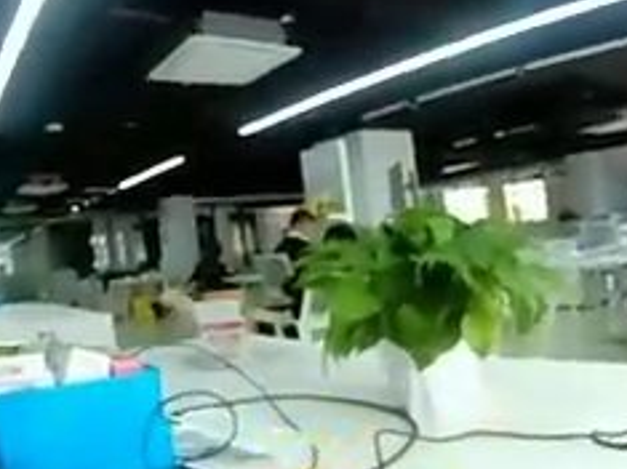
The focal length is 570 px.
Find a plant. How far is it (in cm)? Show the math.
Pixel: (430, 283)
Endpoints: (326, 326), (526, 251)
Apparent size = sqrt((526 - 326)**2 + (326 - 251)**2) = 214 px
True size ~ 28.9 cm
Depth = focal length * true size / apparent size = 570 * 28.9 / 214 = 77.0 cm
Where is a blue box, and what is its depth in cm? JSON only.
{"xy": [97, 435], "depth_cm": 55.7}
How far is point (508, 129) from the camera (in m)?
5.55
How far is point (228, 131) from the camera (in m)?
5.62
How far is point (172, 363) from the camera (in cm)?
137.0
